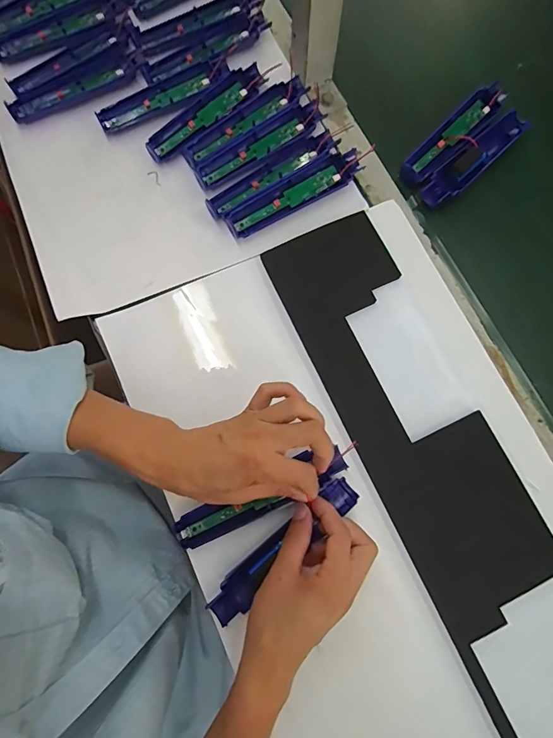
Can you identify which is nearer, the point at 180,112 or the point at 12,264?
the point at 180,112

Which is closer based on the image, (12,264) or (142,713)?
(142,713)

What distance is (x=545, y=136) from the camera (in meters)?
0.48

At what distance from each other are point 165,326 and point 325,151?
10.93 inches

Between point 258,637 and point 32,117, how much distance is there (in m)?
0.60

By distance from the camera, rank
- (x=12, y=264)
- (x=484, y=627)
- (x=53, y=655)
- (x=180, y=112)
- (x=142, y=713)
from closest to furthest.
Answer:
(x=53, y=655)
(x=142, y=713)
(x=484, y=627)
(x=180, y=112)
(x=12, y=264)

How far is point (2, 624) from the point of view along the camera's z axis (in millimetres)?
248

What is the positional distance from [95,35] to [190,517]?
1.947 feet

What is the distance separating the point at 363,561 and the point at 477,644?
0.14 metres

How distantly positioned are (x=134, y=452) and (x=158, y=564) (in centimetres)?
16.3

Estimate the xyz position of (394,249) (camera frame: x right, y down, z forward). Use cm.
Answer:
(13.6, -13.8, 46.6)

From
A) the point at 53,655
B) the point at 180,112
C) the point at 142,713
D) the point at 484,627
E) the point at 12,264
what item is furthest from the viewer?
the point at 12,264

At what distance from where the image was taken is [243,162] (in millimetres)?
479

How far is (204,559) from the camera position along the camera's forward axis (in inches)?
15.13

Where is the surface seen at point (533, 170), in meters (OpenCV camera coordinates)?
(0.313, -0.240, 0.492)

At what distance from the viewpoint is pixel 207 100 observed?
1.623 ft

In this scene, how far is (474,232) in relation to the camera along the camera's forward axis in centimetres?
51.8

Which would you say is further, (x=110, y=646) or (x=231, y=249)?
(x=231, y=249)

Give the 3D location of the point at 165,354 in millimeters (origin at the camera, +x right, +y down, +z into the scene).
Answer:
(-136, -17, 495)

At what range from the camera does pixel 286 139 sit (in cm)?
48.8

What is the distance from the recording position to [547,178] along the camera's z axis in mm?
488

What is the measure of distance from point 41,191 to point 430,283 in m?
0.48

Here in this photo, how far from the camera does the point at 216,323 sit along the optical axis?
0.50m
